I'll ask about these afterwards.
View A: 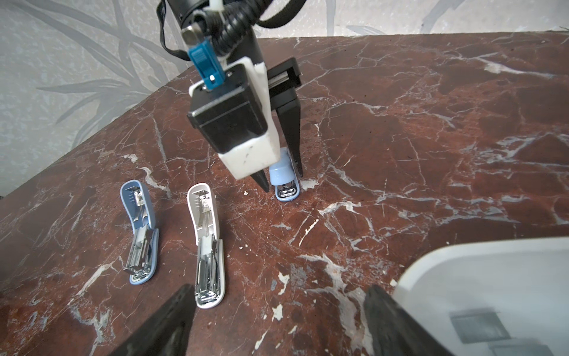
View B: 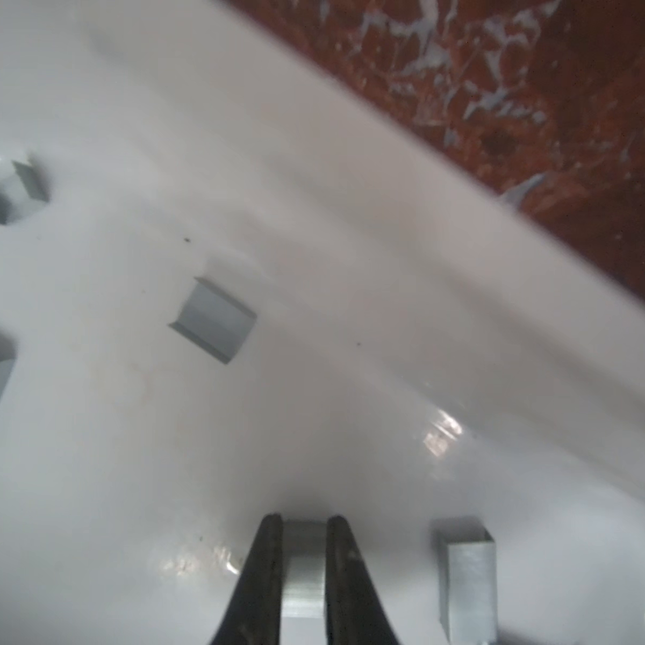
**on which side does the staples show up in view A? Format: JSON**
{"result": "right"}

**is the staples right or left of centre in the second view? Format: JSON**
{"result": "left"}

